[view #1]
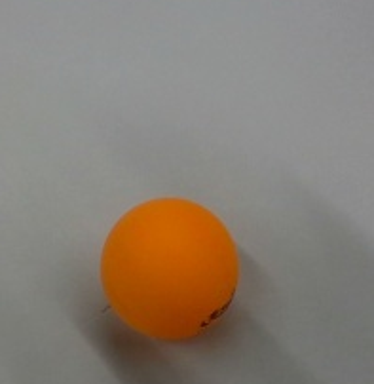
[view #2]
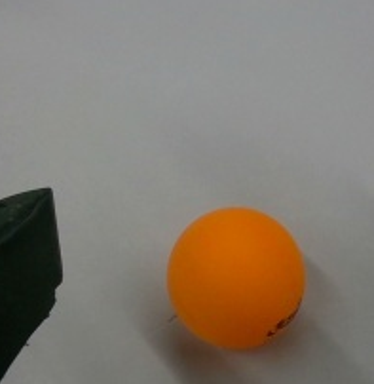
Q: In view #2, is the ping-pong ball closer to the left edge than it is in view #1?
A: No.
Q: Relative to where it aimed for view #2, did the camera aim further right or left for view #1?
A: Right.
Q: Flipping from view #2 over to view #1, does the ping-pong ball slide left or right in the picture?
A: Left.
